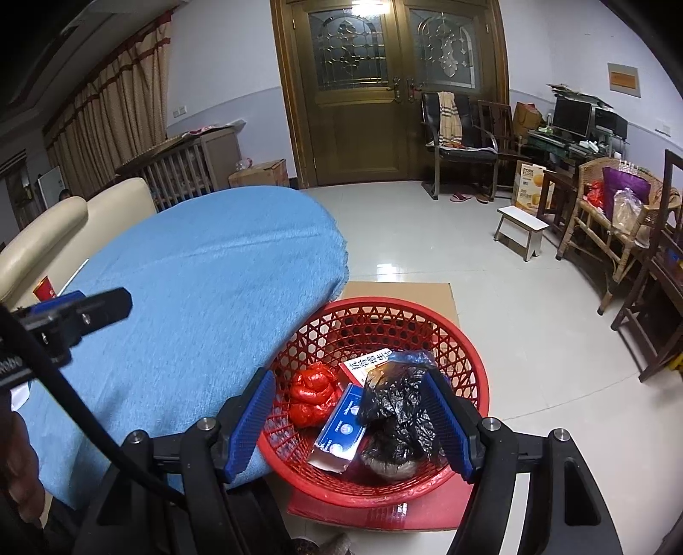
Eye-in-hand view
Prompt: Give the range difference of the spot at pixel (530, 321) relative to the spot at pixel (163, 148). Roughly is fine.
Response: -55 cm

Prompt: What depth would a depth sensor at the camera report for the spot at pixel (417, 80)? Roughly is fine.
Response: 174 cm

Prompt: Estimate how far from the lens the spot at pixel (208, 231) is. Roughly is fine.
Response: 46 cm

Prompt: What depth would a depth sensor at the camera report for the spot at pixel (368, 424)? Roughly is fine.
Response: 24 cm

